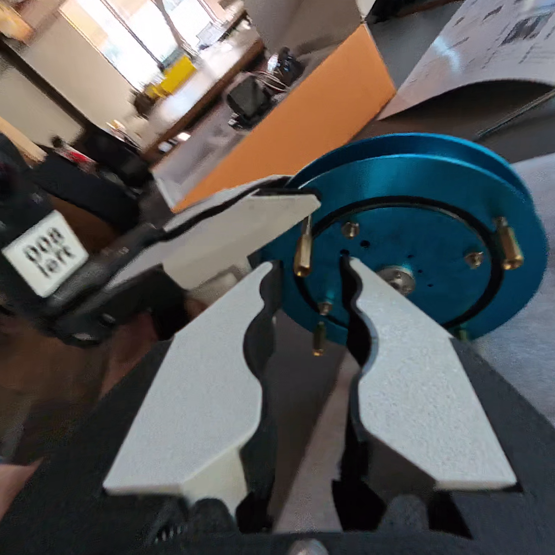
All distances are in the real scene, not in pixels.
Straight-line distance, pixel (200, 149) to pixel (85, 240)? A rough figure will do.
The distance is about 78 in.
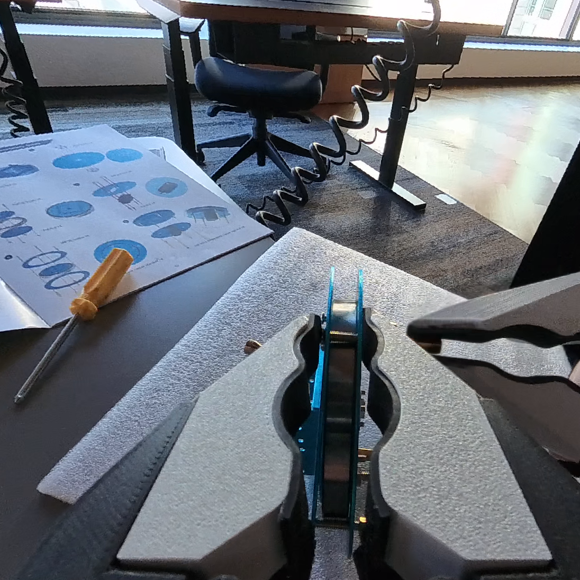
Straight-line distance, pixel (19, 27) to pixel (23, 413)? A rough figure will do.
The distance is about 128 in.
